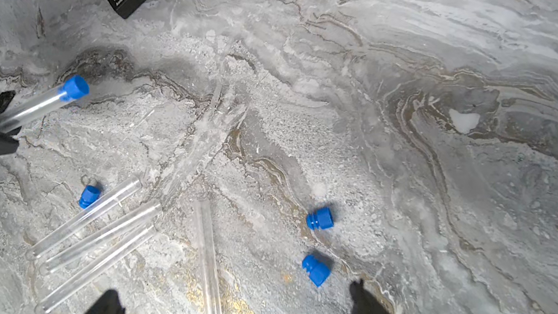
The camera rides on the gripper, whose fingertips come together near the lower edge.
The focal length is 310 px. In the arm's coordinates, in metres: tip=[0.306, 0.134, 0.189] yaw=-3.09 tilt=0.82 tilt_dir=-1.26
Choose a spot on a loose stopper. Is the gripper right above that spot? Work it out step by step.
Loose stopper: at (315, 269)
Spot straight below the gripper: (300, 268)
Offset right in the picture ≈ 0.014 m
Offset up in the picture ≈ 0.000 m
Picture right, in the arm's axes = (cos(yaw), sin(yaw)) = (cos(-3.09), sin(-3.09)) = (-0.999, -0.052)
Picture up, in the arm's axes = (-sin(yaw), cos(yaw)) = (0.052, -0.999)
Move = offset right · picture right + offset up · picture up = 0.014 · (-0.999, -0.052) + 0.000 · (0.052, -0.999) = (-0.014, -0.001) m
Goal = tip + move = (0.306, 0.134) + (-0.014, -0.001) = (0.292, 0.133) m
Distance to move = √((-0.014)² + (-0.001)²) = 0.014 m
Lined up (within 0.02 m)? 0.014 < 0.02, so yes
